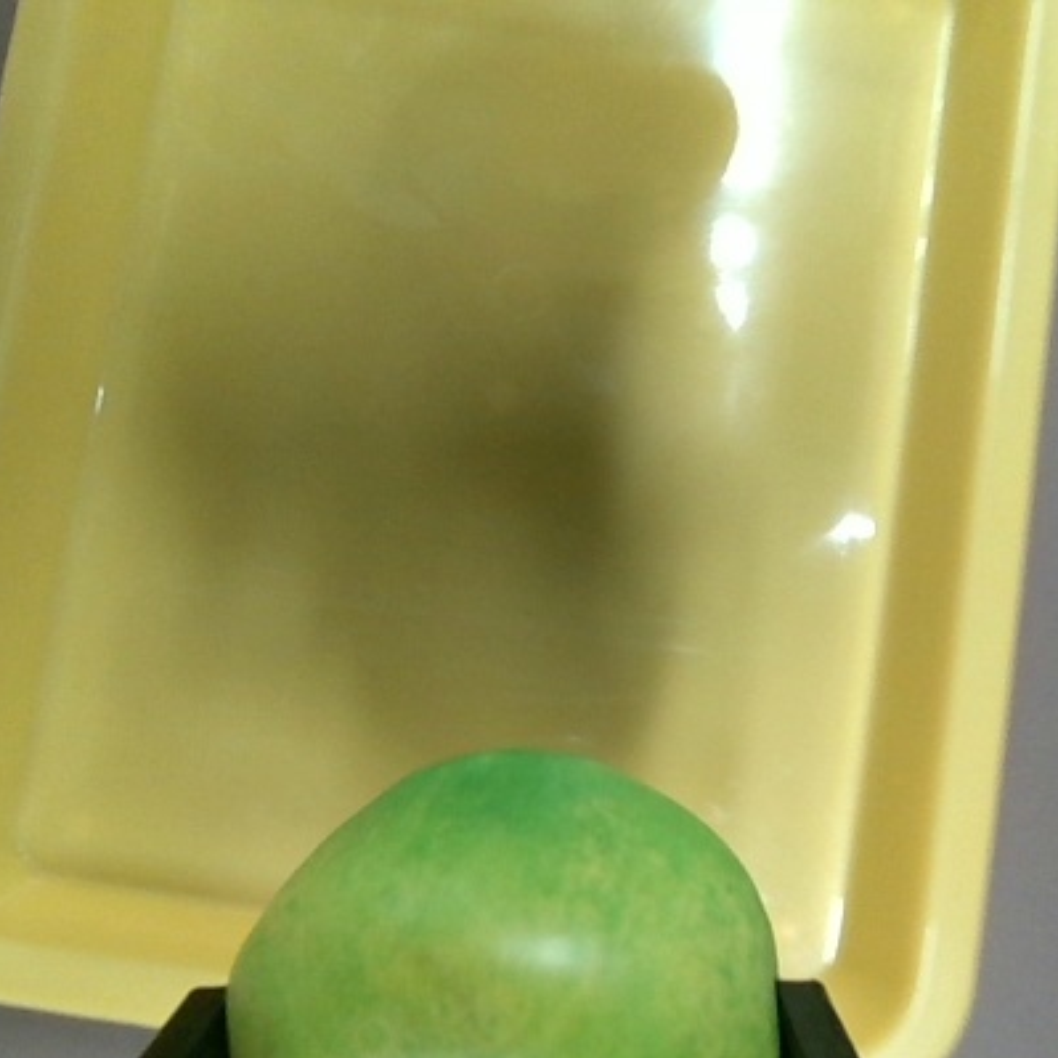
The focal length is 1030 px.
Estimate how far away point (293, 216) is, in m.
0.275
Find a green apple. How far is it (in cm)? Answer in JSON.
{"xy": [502, 1000], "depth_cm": 12.3}
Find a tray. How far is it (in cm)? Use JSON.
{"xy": [449, 377], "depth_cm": 27.2}
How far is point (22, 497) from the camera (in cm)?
25.1
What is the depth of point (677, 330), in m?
0.274
